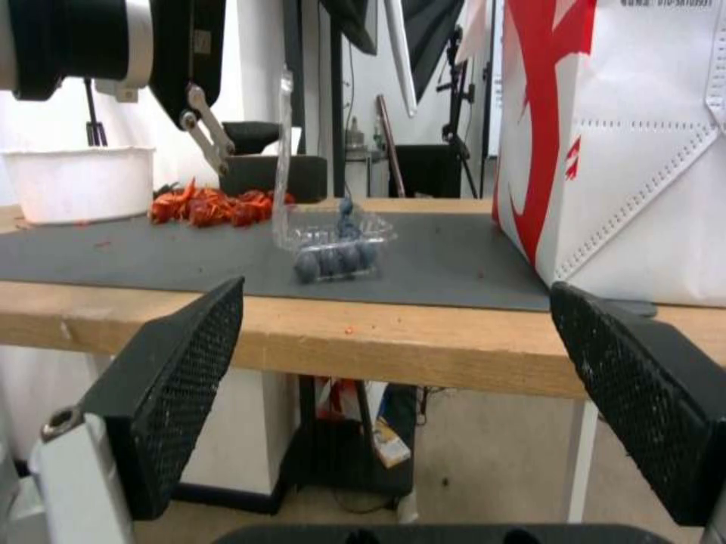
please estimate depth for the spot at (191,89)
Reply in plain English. Depth: 23.6 cm.
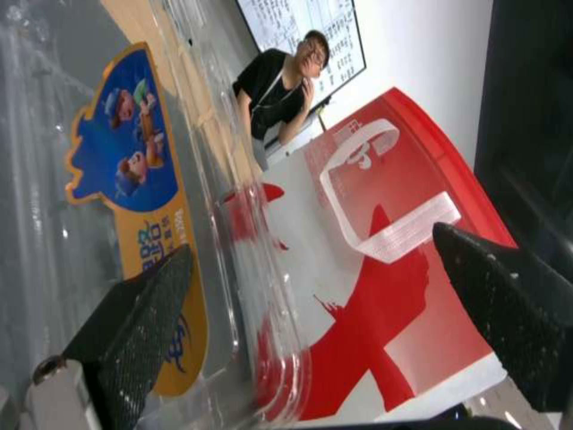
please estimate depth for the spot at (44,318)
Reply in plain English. Depth: 15.3 cm.
